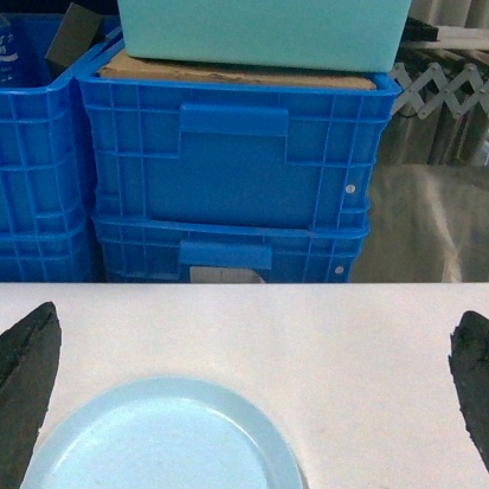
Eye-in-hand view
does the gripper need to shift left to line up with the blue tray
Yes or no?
Yes
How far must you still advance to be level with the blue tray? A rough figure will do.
144 mm
